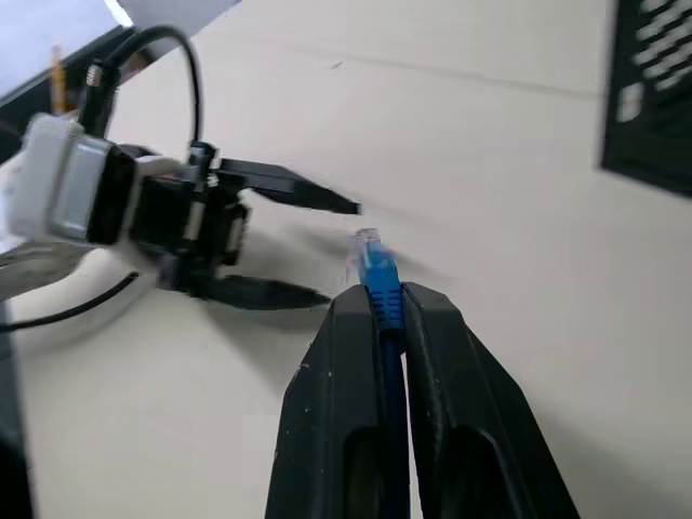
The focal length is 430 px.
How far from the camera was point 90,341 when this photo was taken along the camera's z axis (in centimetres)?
28.5

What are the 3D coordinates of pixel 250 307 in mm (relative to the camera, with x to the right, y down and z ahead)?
(-43, 23, 206)

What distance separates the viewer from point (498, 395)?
64 millimetres

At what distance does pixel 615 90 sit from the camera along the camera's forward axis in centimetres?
20.0

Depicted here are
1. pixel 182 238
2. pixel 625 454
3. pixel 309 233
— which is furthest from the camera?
pixel 309 233

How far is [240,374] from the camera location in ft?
0.734

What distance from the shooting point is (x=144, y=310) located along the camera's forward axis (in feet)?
0.929

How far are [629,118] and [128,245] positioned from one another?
248 mm

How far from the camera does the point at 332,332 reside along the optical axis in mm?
73

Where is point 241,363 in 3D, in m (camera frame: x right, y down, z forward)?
(-0.053, 0.056, 0.228)

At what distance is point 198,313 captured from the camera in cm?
26.5

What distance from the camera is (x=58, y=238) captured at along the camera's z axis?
0.171m

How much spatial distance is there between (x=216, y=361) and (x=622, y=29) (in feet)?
0.815

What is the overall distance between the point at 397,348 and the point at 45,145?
0.516 ft

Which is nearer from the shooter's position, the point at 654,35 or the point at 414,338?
the point at 414,338

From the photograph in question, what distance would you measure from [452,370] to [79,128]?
175mm

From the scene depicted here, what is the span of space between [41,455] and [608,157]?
0.363 metres

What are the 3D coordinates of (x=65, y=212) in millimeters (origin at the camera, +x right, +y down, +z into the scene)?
(-106, -18, 164)

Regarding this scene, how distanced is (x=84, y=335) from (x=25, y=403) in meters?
0.055

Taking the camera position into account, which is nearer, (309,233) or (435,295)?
(435,295)

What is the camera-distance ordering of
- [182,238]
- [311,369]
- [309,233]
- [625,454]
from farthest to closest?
[309,233]
[182,238]
[625,454]
[311,369]

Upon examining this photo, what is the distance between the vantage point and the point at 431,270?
0.720 ft

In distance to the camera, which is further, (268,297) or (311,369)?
(268,297)
